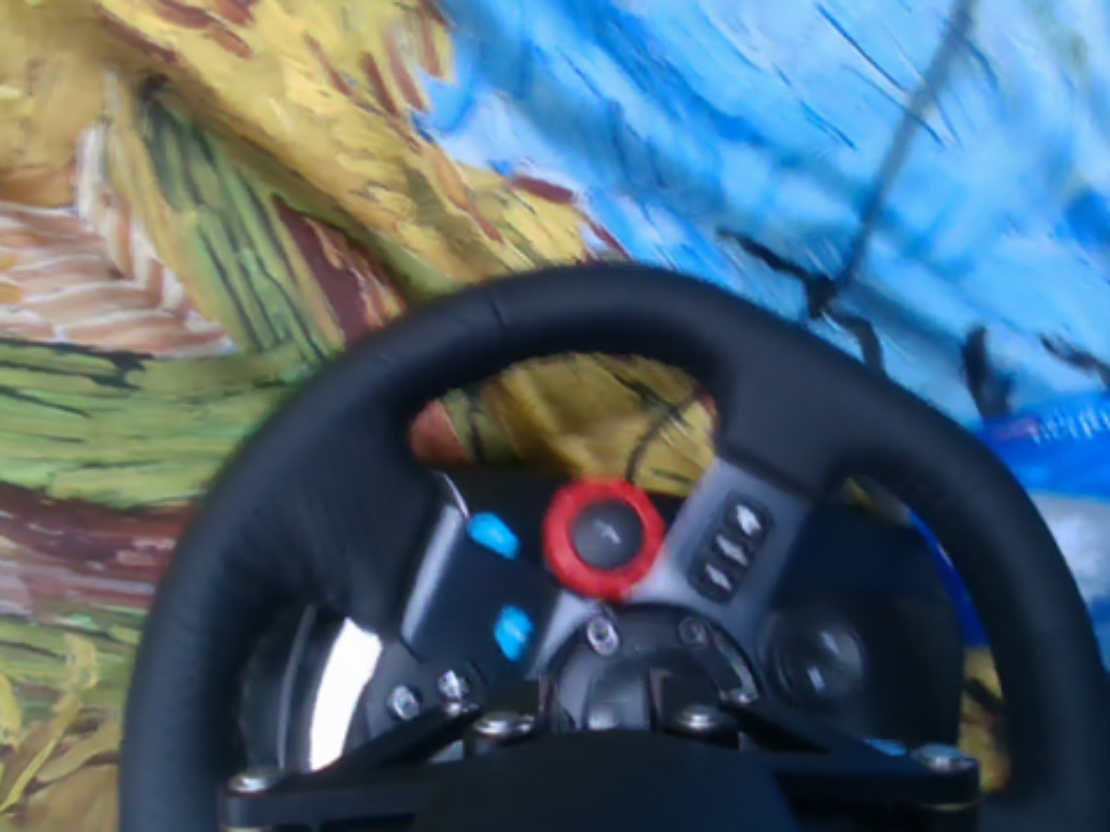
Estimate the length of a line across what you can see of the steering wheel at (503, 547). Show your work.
Physical size ≈ 24.9 cm
Edge pixels: (179, 547), (1055, 547)
Size in pixels = 1055 − 179 = 876 px
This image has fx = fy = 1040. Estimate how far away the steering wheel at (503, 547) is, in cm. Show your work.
Distance from the camera = focal length × physical size / size in pixels = 1040 × 24.9 / 876 = 29.6 cm
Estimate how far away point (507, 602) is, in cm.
29.3
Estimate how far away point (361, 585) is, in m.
0.281
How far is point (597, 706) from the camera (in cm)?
28.9
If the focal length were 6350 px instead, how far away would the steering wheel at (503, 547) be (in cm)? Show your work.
Distance from the camera = focal length × physical size / size in pixels = 6350 × 24.9 / 876 = 180.5 cm
